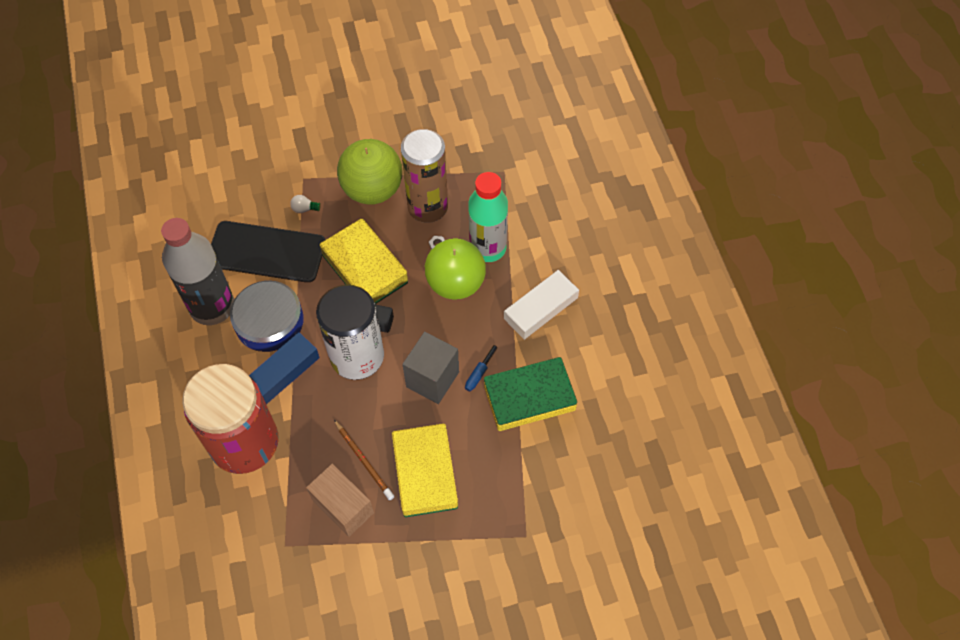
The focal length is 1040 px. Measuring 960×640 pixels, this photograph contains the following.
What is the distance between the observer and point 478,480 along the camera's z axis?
1.189 m

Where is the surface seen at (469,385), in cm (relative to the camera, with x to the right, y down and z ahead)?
(-1.2, 7.8, 123.1)

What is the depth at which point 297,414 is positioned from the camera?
122.8 centimetres

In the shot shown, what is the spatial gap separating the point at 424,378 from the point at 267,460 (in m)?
0.203

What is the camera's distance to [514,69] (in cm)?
147.3

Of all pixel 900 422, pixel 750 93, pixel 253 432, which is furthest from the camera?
pixel 750 93

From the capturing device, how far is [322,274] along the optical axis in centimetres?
131.7

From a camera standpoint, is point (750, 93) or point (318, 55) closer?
point (318, 55)

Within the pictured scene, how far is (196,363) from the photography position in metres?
1.260

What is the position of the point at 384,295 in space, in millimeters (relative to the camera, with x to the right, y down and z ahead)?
(-119, -30, 1293)

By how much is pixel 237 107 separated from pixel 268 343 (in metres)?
0.390

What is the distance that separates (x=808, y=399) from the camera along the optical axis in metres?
2.148

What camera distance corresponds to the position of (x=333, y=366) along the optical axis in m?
1.239

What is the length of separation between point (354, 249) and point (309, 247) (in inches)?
2.60

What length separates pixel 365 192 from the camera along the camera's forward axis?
1314 mm

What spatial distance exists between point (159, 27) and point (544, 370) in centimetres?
78.1

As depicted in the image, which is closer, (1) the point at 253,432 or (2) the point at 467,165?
(1) the point at 253,432

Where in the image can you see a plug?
(479, 371)
